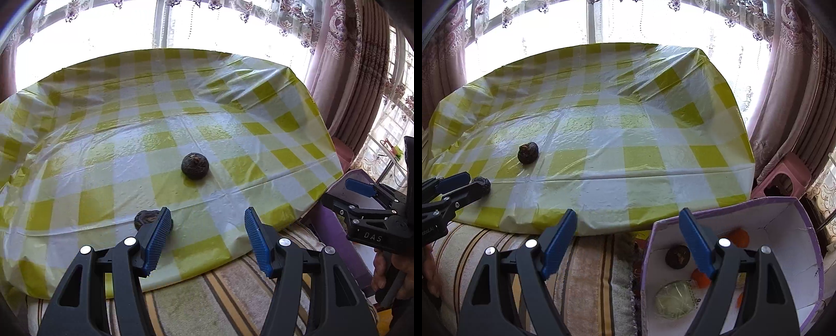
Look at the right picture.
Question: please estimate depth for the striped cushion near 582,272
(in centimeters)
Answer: approx. 13.3 cm

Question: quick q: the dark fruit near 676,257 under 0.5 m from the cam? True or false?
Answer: true

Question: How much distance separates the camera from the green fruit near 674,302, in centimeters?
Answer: approx. 14.8 cm

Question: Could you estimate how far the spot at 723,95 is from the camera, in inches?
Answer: approx. 9.7 in

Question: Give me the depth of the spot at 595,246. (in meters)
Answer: approx. 0.168 m

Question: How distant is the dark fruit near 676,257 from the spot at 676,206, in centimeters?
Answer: approx. 9.8 cm

